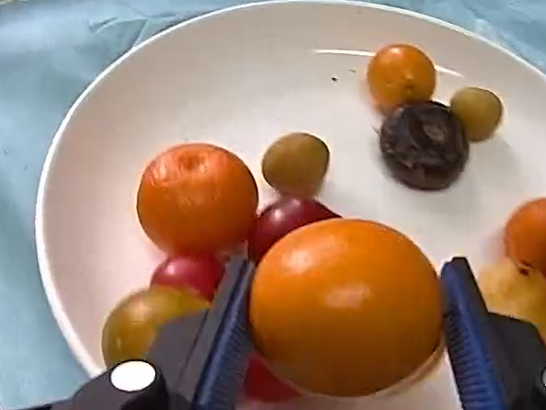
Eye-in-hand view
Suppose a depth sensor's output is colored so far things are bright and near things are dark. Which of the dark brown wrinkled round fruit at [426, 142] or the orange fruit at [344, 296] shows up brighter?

The dark brown wrinkled round fruit

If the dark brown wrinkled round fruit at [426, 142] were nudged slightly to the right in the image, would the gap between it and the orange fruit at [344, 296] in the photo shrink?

No

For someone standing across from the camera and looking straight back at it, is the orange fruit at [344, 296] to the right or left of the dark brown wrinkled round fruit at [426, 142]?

Right

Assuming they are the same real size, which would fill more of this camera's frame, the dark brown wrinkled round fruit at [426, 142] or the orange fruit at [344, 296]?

The orange fruit

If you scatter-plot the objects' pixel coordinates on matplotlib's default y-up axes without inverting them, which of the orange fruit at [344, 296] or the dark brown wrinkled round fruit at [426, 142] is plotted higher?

The orange fruit

